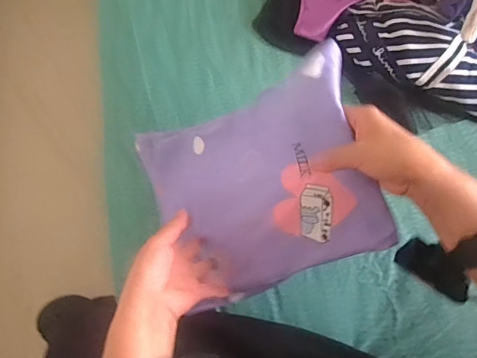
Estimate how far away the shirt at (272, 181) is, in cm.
50.3
